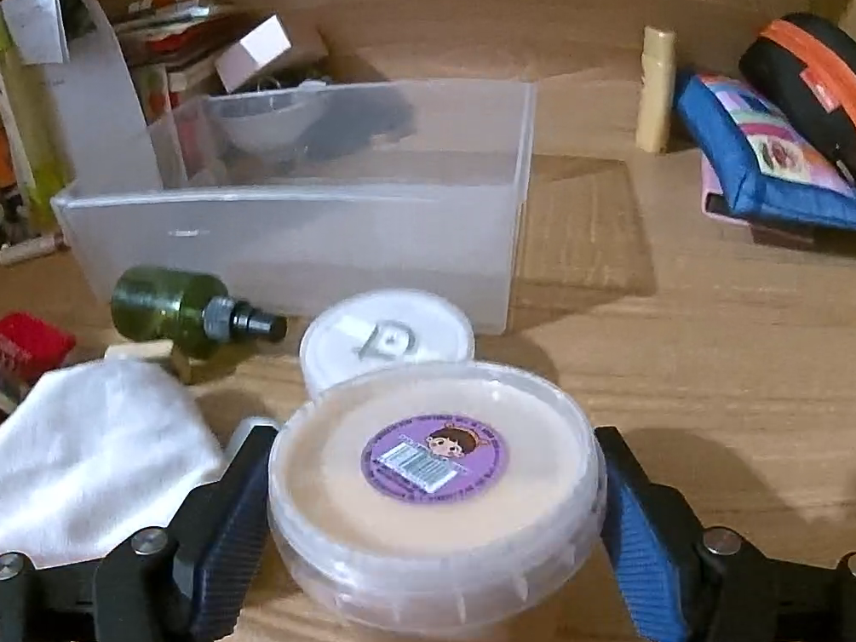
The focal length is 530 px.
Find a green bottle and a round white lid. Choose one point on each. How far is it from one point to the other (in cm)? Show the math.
Green bottle: pixel (191, 309), depth ≈ 22.7 cm
Round white lid: pixel (385, 328), depth ≈ 20.1 cm
Offset across the image ≈ 9.4 cm
Depth offset = 22.7 - 20.1 = 2.6 cm
Total distance = sqrt(offset across the image^2 + depth offset^2) = sqrt(9.4^2 + 2.6^2) = 9.8 cm
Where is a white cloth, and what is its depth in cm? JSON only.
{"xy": [106, 447], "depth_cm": 14.7}
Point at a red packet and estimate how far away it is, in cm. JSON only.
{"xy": [6, 358], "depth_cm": 20.1}
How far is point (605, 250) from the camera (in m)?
0.290
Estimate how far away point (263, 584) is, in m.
0.156
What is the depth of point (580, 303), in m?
0.258
